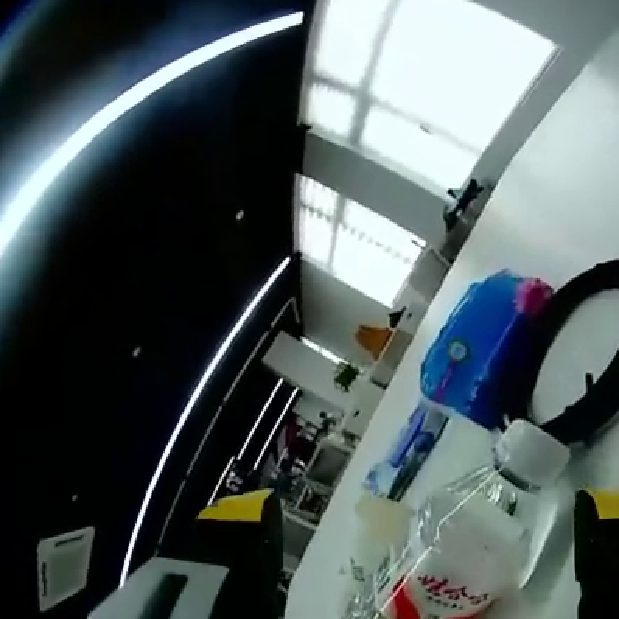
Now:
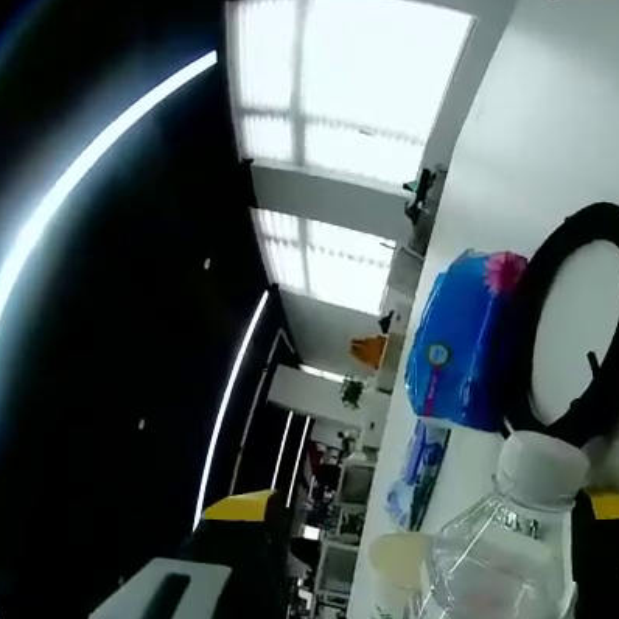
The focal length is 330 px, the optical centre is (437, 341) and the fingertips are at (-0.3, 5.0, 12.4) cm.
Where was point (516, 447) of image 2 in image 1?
[518, 430]
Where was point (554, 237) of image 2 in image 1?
[581, 277]
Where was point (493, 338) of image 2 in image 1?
[509, 348]
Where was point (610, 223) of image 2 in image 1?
out of view
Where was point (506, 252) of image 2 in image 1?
[536, 279]
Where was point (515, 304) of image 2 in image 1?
[535, 324]
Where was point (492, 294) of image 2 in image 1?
[517, 312]
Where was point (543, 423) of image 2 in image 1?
[537, 422]
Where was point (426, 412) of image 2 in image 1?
[437, 398]
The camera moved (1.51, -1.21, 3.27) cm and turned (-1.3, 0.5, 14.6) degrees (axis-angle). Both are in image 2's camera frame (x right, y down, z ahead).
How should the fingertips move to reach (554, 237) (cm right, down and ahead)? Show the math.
Match in image 1: (581, 277)
Lens distortion: too large to triangulate
Depth by eye ~ 19.6 cm
Right of the camera ~ 7.6 cm
Down from the camera ~ -6.7 cm
From the fingertips = (right, down, depth) - fingertips = (7.6, -6.7, 19.6) - (-0.3, 5.0, 12.4) = (7.9, -11.7, 7.2) cm
Between the fingers? no
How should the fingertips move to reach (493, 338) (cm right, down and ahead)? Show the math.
Match in image 1: (509, 348)
Lens distortion: small
Corrected for the turn = (509, 348) rotated by (1.3, -0.5, -14.6) degrees = (505, 323)
Disparity in y = 323 - 338 = -15 px
Pixels from centre = 323 - 341 = -18 px
Depth = (focal length * move down - pixels from centre * move ahead) / disparity = (330 * (-1.21) - (-18) * 3.27) / (-15) = (-399.3 - (-58.86)) / (-15) = -340.44 / (-15) = 22.7 cm
Right of the camera = (x - centre x) * depth / focal length = (493 - 437) * 22.7 / 330 = 3.9 cm
Down from the camera = (y - centre y) * depth / focal length = (338 - 341) * 22.7 / 330 = -0.2 cm
From the fingertips = (right, down, depth) - fingertips = (3.9, -0.2, 22.7) - (-0.3, 5.0, 12.4) = (4.2, -5.2, 10.3) cm
Between the fingers? no
